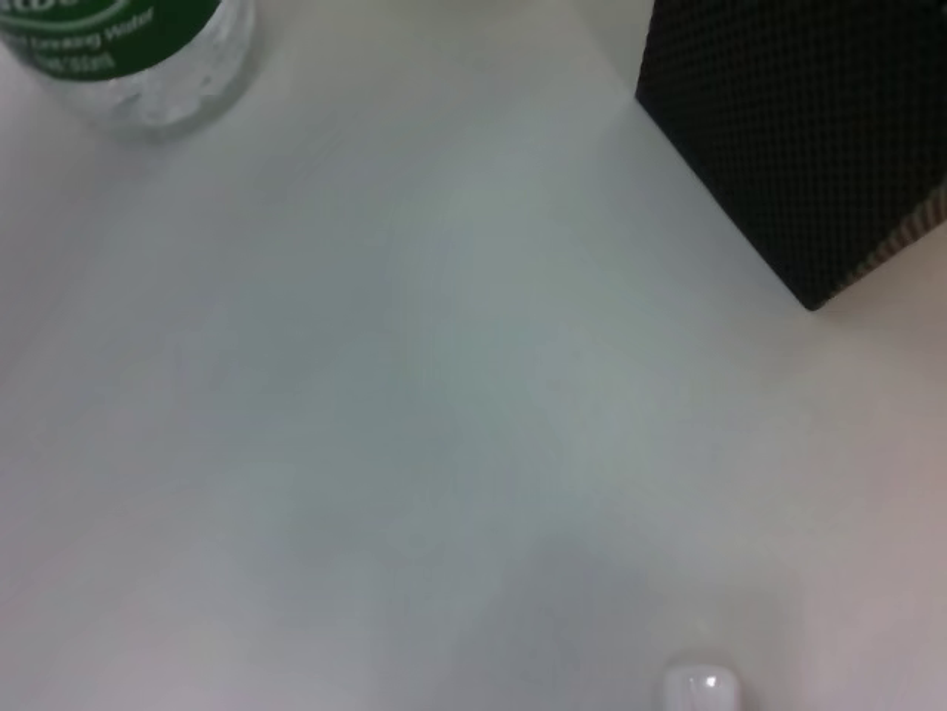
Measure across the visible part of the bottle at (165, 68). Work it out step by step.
True size ≈ 4.8 cm
Opposite edges: (31, 68), (241, 68)
Apparent size = 241 - 31 = 210 px
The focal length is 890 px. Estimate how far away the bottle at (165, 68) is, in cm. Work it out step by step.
Depth = focal length × true size / apparent size = 890 × 4.8 / 210 = 20.3 cm
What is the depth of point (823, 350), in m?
0.210
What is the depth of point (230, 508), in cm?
20.8
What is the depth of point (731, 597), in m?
0.196
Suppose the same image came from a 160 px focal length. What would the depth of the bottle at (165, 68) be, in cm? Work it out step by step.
Depth = focal length × true size / apparent size = 160 × 4.8 / 210 = 3.7 cm
